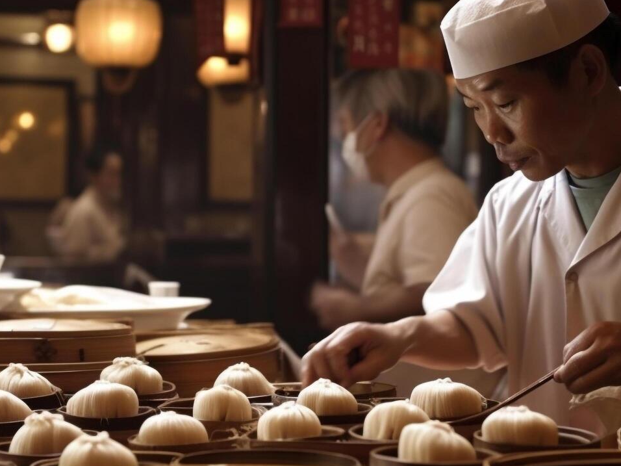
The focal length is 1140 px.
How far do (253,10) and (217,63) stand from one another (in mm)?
1964

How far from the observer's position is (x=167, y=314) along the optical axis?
140 inches

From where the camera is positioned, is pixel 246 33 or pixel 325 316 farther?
pixel 246 33

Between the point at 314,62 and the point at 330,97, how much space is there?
0.24m

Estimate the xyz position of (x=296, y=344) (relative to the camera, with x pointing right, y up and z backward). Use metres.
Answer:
(-0.09, -0.73, -7.44)

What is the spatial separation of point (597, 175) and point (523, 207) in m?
0.29

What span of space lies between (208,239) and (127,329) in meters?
8.48

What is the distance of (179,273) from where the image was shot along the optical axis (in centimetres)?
1126

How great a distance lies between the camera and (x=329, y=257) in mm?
7358

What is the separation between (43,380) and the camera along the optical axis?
7.49ft

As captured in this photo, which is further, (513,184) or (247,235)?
(247,235)

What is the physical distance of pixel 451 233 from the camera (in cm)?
529

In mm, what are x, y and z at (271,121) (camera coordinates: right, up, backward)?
(-239, 688, -7031)

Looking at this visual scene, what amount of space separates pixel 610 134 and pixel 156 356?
4.19ft

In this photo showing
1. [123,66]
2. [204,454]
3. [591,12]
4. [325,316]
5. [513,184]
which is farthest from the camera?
[123,66]

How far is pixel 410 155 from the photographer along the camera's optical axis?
5545mm

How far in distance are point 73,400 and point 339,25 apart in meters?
5.21

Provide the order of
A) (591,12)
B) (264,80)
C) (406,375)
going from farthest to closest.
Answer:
1. (264,80)
2. (406,375)
3. (591,12)

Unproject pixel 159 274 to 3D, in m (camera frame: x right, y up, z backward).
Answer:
(-1.53, -0.42, -11.48)

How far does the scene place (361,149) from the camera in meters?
5.74

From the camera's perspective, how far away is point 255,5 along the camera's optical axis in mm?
7306

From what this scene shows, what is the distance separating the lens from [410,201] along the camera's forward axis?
5349 mm

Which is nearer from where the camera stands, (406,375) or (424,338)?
(424,338)
